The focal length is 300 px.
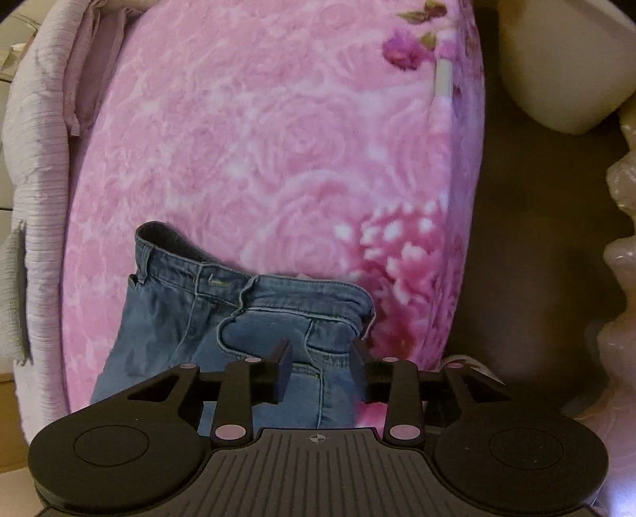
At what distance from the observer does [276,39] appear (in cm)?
33.3

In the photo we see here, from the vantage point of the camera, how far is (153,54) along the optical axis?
458 mm

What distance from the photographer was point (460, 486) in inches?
1.52

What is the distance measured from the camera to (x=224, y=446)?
0.054m

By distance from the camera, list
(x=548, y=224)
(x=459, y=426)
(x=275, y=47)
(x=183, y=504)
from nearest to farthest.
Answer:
1. (x=183, y=504)
2. (x=459, y=426)
3. (x=275, y=47)
4. (x=548, y=224)

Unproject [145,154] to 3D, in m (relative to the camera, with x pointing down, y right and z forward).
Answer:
(-0.210, -0.305, 0.425)

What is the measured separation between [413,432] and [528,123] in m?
0.927

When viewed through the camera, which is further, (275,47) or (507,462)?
(275,47)

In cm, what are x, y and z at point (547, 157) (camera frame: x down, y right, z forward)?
(-32.7, 64.0, 59.7)

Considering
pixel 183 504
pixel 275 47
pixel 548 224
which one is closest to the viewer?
pixel 183 504

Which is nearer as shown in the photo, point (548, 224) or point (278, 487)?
point (278, 487)

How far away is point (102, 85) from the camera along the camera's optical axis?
0.513m

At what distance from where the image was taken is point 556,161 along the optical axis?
23.04 inches

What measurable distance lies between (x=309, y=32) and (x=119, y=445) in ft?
1.508

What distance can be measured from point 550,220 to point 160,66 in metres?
1.009

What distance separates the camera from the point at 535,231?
2.052ft

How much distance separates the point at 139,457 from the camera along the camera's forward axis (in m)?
0.043

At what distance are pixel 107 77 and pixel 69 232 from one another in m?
0.434

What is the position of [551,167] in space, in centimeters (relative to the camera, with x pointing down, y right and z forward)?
(-29.9, 64.8, 59.4)

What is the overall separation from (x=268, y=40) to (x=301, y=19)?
6.1 cm

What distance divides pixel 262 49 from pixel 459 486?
492 millimetres

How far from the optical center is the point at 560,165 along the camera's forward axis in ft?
1.907

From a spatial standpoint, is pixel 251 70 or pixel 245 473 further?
pixel 251 70
